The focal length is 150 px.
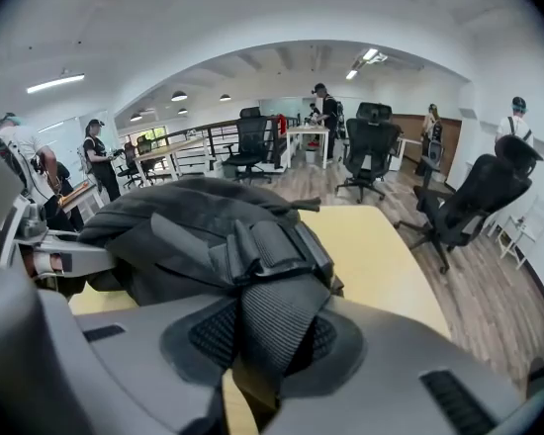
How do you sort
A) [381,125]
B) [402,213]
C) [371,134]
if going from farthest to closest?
[402,213], [371,134], [381,125]

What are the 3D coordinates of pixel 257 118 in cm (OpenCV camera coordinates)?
(-21.0, -147.8, 194.9)

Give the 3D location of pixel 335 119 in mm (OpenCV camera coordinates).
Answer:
(1244, -1897, 2429)

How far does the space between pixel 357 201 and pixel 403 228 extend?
0.639 m

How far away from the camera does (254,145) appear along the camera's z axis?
2.138 meters

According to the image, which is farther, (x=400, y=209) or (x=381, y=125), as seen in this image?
(x=400, y=209)

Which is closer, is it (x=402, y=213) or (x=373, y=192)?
(x=402, y=213)

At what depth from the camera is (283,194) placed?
1996mm

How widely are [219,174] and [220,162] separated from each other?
22.0 centimetres

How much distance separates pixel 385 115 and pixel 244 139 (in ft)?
6.176

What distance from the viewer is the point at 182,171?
309.6 cm

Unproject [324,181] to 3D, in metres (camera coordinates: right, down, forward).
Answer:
(0.856, -0.580, 2.288)

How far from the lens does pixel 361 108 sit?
1.061 meters

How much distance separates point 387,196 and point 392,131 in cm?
109.6

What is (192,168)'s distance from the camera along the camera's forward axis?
308.7 centimetres

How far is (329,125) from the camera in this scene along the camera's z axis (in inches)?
99.61

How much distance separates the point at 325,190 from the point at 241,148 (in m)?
1.453

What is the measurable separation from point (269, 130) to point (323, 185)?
1240mm

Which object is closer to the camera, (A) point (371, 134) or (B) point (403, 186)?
(A) point (371, 134)

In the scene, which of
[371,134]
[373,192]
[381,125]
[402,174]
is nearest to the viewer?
[381,125]

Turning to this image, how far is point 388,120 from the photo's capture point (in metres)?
0.987

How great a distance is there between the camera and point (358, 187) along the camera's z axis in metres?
2.073

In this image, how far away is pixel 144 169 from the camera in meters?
2.633
